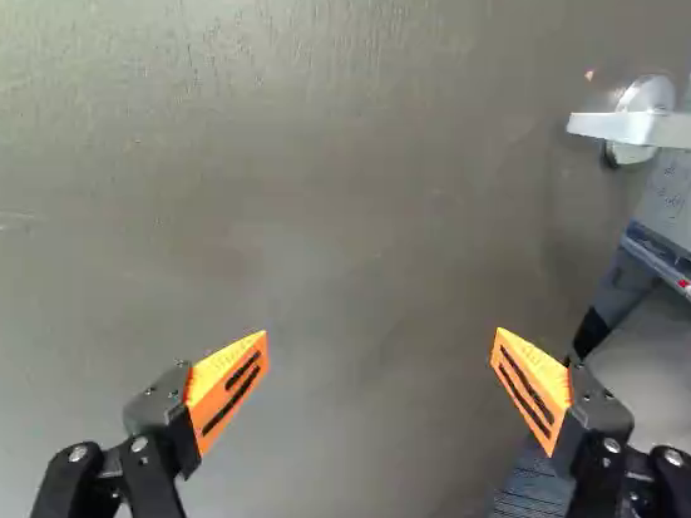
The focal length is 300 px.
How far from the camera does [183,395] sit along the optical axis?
0.402ft

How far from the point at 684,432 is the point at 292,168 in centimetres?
126.8

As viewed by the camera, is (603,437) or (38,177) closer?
(603,437)

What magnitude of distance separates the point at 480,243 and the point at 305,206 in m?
0.181

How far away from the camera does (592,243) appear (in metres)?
0.344

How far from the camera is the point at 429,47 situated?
0.653ft

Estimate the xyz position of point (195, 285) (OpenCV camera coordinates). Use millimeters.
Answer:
(-104, 19, 219)

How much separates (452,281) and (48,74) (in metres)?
0.312

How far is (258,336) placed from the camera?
17.7 centimetres

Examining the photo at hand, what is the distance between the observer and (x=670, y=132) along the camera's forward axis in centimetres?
20.3

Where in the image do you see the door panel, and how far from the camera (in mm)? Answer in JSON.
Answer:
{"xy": [337, 195], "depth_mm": 223}

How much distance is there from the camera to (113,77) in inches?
6.33

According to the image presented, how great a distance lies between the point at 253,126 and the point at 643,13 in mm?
346

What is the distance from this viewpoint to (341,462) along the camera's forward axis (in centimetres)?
36.4

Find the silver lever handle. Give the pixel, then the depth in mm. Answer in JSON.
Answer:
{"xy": [647, 127], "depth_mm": 206}

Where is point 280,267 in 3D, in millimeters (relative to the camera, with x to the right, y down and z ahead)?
(-49, 7, 233)

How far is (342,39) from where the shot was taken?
0.600 ft

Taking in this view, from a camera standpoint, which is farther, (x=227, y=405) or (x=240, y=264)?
(x=240, y=264)

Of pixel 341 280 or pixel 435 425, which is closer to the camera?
pixel 341 280
